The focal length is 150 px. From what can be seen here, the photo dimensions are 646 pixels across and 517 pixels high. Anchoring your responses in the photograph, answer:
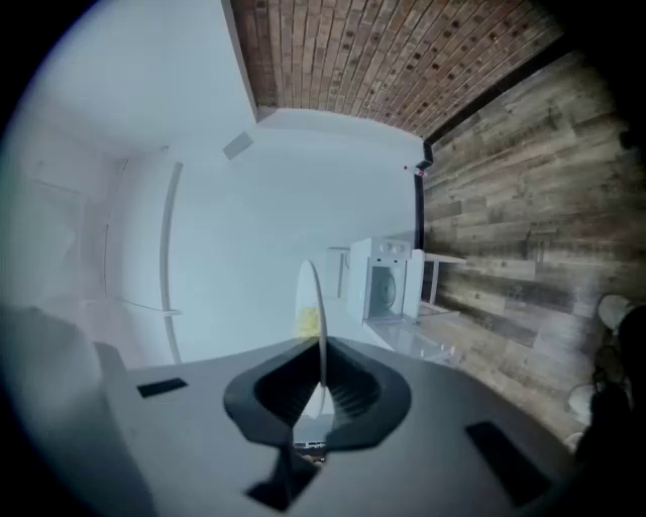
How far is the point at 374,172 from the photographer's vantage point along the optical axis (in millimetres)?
1049

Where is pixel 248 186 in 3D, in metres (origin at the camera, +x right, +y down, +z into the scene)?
(-0.513, -0.491, 0.935)

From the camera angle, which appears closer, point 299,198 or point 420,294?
point 420,294

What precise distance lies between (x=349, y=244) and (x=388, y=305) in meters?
0.463

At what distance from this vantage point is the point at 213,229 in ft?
2.980

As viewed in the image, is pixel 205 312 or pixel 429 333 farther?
pixel 205 312

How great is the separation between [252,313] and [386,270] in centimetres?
92.0

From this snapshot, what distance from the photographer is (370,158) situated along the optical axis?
3.424ft

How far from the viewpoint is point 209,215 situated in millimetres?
901

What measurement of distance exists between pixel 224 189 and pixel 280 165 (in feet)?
1.406

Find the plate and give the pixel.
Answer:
(318,303)

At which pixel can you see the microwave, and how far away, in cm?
(385, 282), 90.1 cm

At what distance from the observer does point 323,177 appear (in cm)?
100.0

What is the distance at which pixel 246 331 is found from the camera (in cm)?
94.6

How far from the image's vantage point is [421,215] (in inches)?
43.85

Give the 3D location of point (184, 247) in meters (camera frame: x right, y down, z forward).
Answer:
(-1.007, -0.070, 0.878)

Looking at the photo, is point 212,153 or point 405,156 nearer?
point 212,153

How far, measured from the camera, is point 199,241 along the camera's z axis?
89.5 centimetres

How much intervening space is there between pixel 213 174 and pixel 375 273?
1336 mm
